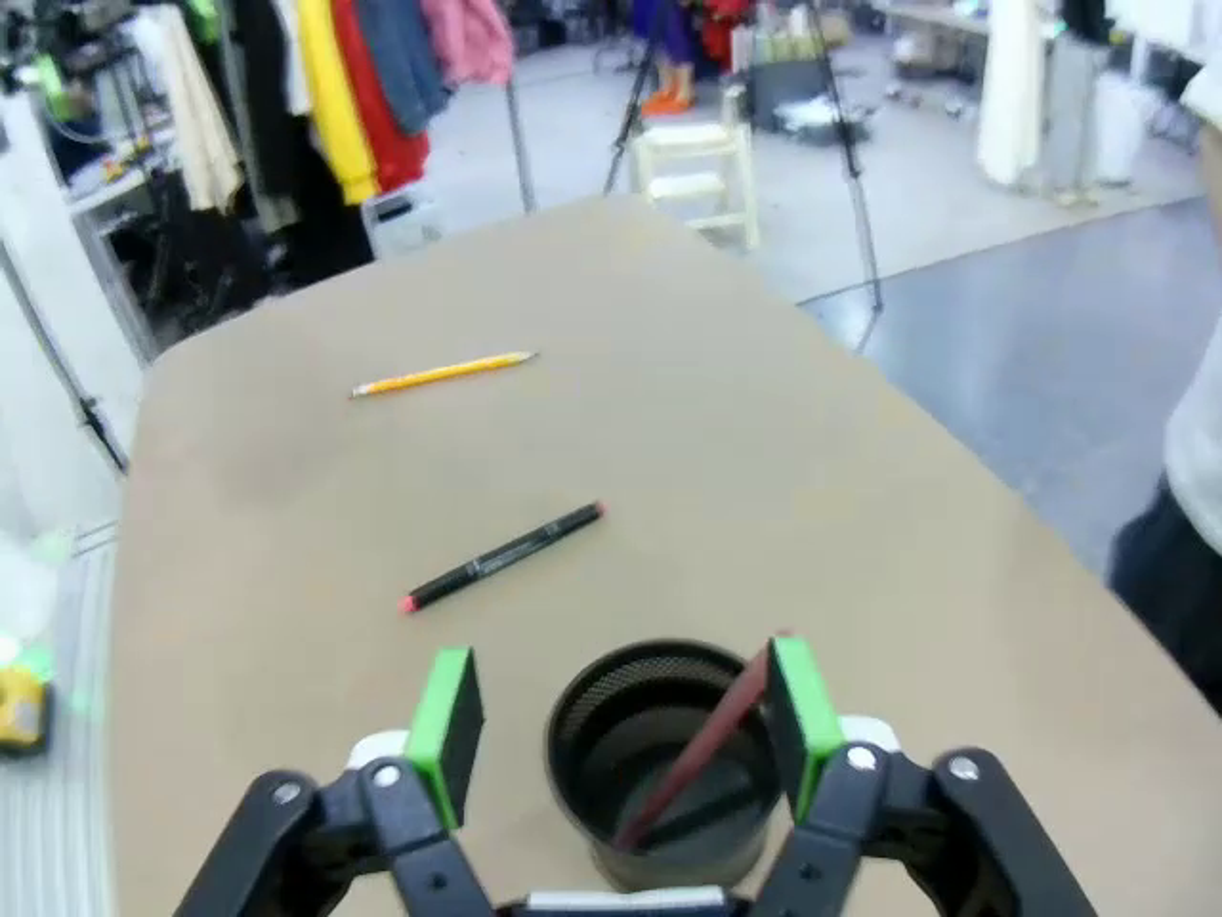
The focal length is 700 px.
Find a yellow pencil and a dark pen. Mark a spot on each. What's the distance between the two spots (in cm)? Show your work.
Yellow pencil: at (499, 362), depth ≈ 54.9 cm
Dark pen: at (524, 545), depth ≈ 40.7 cm
Offset in the image plane ≈ 13.8 cm
Depth offset = 54.9 - 40.7 = 14.2 cm
Straight-line distance = √(offset in the image plane² + depth offset²) = √(13.8² + 14.2²) = 19.8 cm
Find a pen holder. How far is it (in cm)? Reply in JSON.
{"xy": [625, 717], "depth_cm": 27.9}
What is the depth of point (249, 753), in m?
0.330
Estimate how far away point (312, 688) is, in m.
0.358
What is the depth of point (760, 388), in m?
0.497
